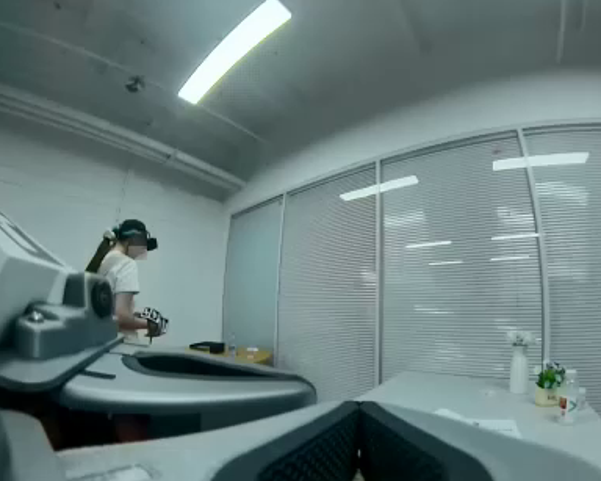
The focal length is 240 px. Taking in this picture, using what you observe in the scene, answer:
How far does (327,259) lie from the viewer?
2010 millimetres

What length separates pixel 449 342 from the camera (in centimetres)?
118.3

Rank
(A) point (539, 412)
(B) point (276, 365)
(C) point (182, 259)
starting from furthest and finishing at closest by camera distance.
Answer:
(C) point (182, 259) → (B) point (276, 365) → (A) point (539, 412)

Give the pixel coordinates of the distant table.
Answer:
(572,444)

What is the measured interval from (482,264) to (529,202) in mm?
517

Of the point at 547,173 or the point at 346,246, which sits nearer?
the point at 547,173

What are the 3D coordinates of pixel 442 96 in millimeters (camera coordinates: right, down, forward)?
(1110, -1282, 1656)

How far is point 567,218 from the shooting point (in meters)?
0.86

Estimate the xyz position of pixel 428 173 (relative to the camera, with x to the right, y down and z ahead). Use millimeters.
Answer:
(924, -538, 1593)

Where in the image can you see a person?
(124, 293)

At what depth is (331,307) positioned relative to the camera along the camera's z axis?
6.108 feet

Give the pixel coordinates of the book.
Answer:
(485, 423)

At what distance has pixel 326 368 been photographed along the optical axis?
5.729ft

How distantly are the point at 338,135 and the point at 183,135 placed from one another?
2.13 m

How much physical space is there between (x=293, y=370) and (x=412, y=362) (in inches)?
44.11

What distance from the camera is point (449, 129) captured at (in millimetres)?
1540

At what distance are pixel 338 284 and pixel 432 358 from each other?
92.0 centimetres

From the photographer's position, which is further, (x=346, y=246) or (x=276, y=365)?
(x=276, y=365)

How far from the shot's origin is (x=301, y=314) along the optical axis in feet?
6.77

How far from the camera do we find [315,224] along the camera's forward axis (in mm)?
2213
